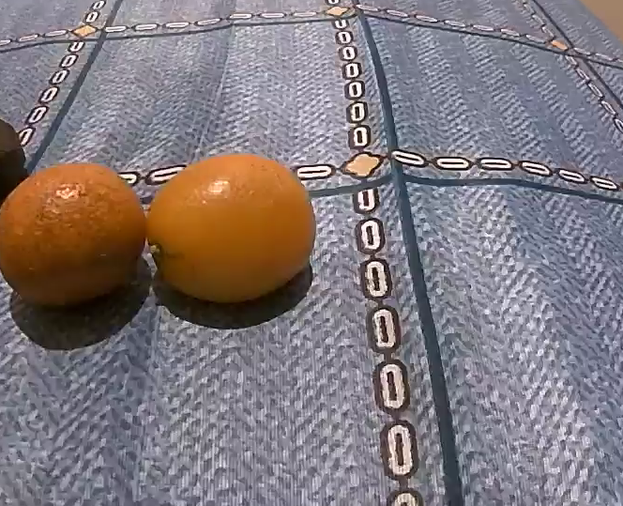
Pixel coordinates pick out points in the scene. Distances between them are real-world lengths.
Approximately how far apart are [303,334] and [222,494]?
0.04 meters

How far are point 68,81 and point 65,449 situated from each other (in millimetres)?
176

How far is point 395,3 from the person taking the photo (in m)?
0.30

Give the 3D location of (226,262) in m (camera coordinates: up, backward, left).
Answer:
(-0.002, -0.132, 0.020)

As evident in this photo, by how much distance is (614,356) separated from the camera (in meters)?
0.14

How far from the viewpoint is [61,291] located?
0.13 m

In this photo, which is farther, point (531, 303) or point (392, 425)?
point (531, 303)

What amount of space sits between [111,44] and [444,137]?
167 millimetres

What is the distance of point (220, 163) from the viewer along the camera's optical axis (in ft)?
0.46

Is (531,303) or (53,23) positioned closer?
(531,303)

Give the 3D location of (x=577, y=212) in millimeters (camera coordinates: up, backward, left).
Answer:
(17, -181, -90)

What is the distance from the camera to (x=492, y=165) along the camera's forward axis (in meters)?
0.19

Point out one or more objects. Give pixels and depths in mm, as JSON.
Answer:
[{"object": "oranges", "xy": [69, 234], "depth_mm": 123}]

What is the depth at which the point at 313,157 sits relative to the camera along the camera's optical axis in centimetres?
19.4

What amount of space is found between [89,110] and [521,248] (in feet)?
0.55

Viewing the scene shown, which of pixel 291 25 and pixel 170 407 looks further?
pixel 291 25

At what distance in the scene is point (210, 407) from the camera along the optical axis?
4.90 inches

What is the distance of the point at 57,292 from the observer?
13.0 centimetres
